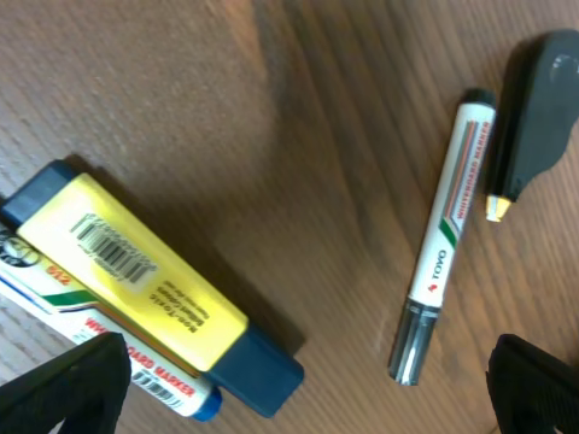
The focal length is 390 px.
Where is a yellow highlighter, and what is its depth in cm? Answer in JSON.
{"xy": [74, 221], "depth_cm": 11.7}
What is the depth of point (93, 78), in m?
0.13
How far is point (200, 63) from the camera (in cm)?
13.9
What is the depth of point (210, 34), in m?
0.14
